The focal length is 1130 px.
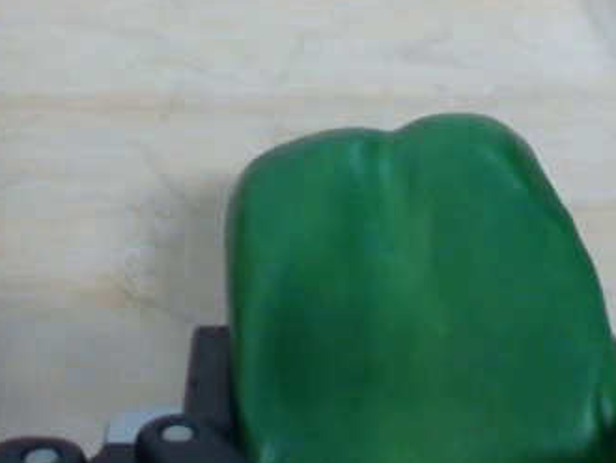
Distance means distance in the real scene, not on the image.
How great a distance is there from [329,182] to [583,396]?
2.02 inches

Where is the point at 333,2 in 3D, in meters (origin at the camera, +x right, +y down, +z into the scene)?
(0.006, -0.052, 0.259)

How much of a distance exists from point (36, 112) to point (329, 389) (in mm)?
115

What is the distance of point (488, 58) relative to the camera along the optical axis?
0.842 feet

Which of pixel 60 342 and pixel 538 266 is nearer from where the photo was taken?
pixel 538 266

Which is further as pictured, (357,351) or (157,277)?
(157,277)

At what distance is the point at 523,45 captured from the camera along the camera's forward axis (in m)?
0.257

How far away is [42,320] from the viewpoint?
0.238 m

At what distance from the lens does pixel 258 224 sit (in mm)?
183

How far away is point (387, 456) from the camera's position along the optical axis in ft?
0.537

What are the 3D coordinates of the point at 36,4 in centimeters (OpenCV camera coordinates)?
(-6.2, -5.2, 25.7)

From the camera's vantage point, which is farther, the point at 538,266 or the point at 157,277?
the point at 157,277

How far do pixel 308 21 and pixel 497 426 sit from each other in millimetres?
123

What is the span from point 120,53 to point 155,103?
0.58 inches

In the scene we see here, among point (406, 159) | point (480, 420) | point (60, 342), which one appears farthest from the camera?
point (60, 342)

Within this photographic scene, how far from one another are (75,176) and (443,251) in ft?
0.328

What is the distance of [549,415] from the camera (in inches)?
6.54

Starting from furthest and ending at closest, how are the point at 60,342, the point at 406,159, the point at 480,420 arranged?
the point at 60,342, the point at 406,159, the point at 480,420

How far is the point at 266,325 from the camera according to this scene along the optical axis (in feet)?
0.569

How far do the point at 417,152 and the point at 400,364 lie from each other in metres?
0.038

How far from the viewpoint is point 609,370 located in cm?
17.0

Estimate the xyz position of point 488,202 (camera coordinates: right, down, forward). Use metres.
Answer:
(0.029, -0.005, 0.183)

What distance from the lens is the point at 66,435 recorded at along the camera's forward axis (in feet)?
0.761
